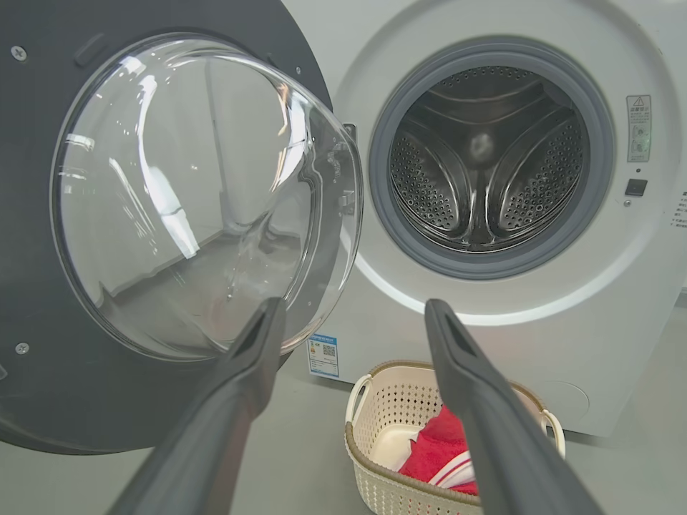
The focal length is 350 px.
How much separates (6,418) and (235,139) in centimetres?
23.8

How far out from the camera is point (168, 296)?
0.871 feet

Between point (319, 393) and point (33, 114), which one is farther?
point (319, 393)

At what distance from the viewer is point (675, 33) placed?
0.34 m

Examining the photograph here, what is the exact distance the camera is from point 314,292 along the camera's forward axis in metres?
0.40

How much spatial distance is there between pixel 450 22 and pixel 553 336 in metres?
0.45

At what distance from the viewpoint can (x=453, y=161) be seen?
80.1 cm

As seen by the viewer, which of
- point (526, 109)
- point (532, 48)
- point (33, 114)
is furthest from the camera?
point (526, 109)

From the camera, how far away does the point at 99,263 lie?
22.9cm

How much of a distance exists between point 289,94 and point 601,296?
47.3cm

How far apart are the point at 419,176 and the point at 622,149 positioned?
0.47m

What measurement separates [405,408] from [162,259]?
49.1cm

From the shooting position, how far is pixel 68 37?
0.20 m

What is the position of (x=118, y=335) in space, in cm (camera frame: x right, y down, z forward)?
(-16.0, 5.6, 25.1)

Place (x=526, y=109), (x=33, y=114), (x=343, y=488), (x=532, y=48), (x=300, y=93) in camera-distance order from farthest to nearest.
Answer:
1. (x=526, y=109)
2. (x=343, y=488)
3. (x=532, y=48)
4. (x=300, y=93)
5. (x=33, y=114)

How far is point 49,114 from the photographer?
0.20m

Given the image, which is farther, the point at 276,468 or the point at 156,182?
the point at 276,468

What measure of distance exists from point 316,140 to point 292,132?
30 mm

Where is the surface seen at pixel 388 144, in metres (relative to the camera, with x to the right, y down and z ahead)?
(0.065, -0.160, 0.504)

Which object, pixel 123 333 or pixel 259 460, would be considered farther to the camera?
pixel 259 460

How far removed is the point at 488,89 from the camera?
2.330 feet

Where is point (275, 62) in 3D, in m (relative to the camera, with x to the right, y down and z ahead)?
(-0.066, -0.190, 0.352)

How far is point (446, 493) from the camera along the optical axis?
37.1cm
